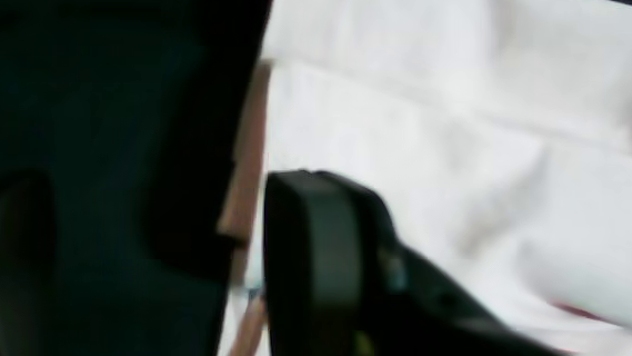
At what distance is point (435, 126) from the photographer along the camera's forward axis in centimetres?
21.7

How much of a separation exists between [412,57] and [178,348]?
127 mm

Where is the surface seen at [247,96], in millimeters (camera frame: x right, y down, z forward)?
(-24, -28, 210)

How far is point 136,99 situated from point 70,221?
0.05 metres

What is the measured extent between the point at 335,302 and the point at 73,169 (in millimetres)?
147

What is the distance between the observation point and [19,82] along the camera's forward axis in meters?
0.20

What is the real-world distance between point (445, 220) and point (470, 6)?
71 mm

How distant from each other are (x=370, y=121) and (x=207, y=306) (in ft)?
0.27

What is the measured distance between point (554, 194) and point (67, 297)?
0.17m

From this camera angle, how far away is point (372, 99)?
0.692ft

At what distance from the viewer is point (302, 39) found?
0.21 metres

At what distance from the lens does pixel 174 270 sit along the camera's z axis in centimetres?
20.7

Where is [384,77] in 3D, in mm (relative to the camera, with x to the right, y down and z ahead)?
(21, -33, 215)

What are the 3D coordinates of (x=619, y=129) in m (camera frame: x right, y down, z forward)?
(0.098, -0.015, 0.232)

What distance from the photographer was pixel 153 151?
0.21 meters

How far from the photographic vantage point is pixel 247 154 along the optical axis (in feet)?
0.66

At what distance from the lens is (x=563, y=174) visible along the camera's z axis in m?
0.23

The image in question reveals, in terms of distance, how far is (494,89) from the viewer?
0.22 meters
